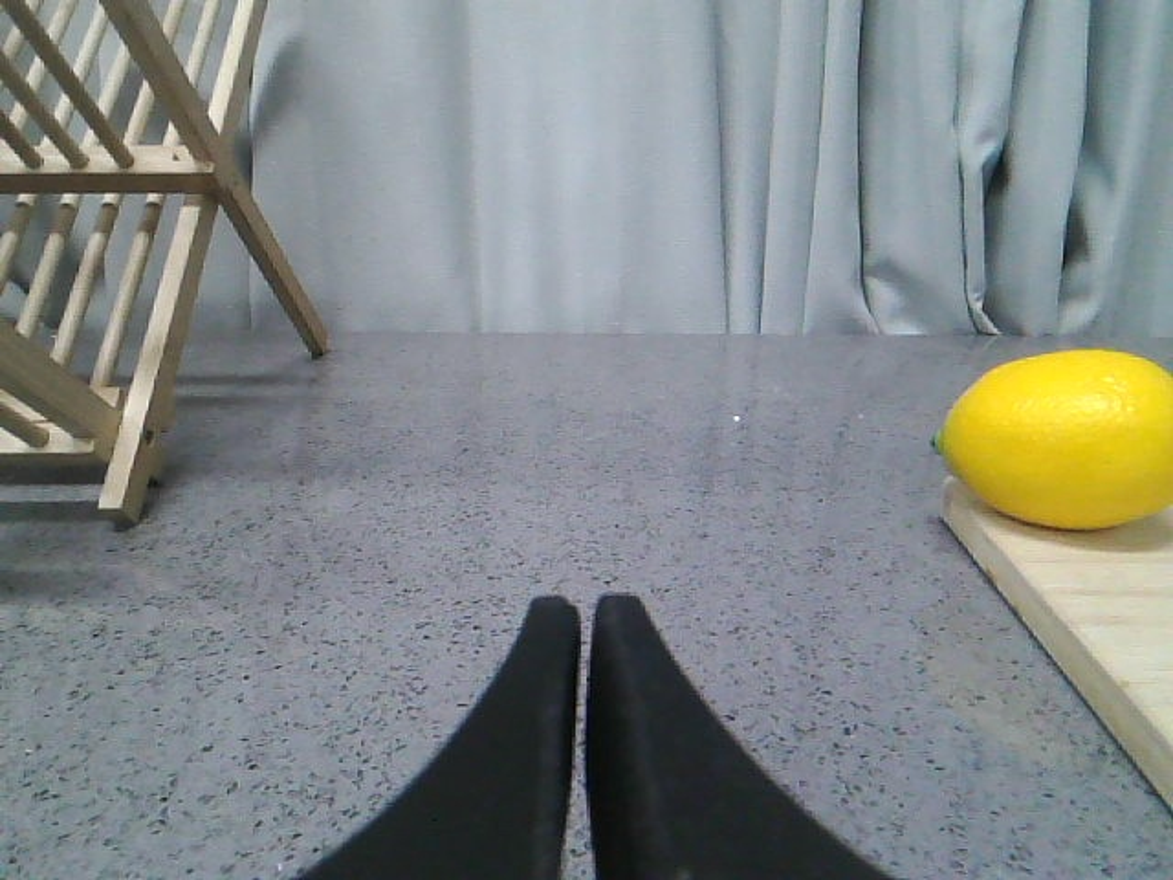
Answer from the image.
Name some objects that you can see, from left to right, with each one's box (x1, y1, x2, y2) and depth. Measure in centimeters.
- light gray curtain: [251, 0, 1173, 336]; 67.2 cm
- yellow plastic lemon: [935, 348, 1173, 530]; 31.2 cm
- wooden cutting board: [942, 478, 1173, 808]; 29.4 cm

